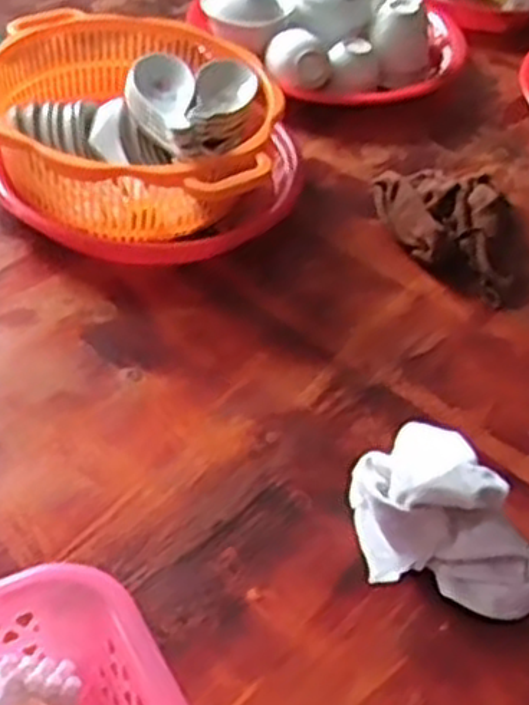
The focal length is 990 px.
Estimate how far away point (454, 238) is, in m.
0.72
